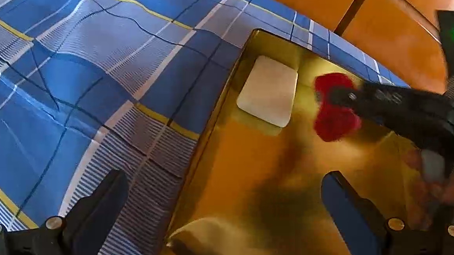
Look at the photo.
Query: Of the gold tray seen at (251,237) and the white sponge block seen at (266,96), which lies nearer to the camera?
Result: gold tray
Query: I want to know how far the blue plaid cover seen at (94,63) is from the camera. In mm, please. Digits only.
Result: 222
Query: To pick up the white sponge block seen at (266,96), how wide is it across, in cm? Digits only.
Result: 5.7
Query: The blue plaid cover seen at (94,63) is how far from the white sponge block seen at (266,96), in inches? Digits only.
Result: 7.3
